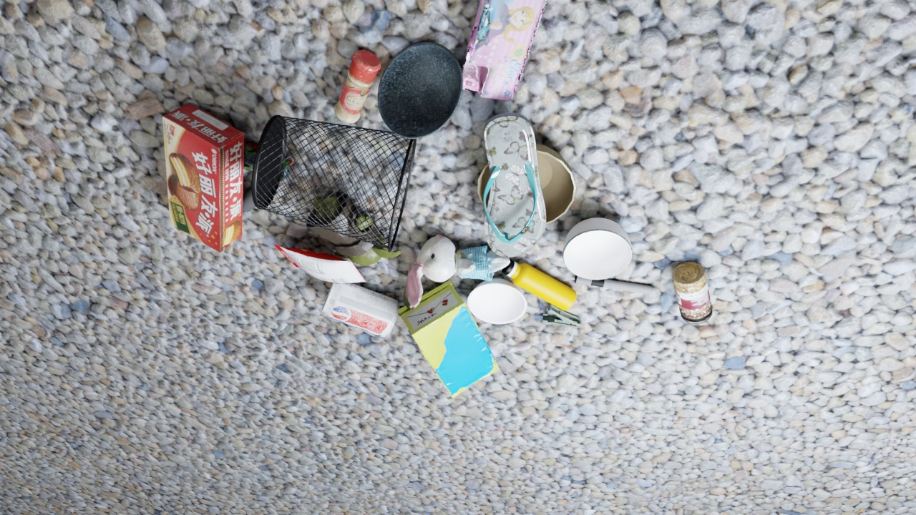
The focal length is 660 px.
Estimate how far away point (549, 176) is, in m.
1.011
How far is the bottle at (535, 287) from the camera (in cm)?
119.6
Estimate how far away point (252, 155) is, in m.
1.062
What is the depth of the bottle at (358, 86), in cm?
96.3
